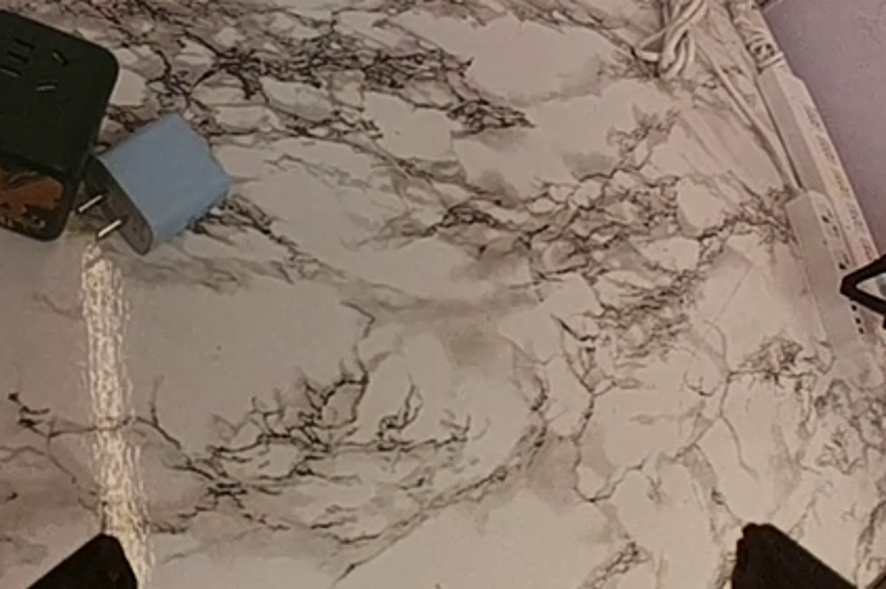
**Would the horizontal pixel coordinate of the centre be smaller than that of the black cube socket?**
no

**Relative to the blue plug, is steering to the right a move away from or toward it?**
away from

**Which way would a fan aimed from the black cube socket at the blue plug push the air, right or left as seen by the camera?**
right

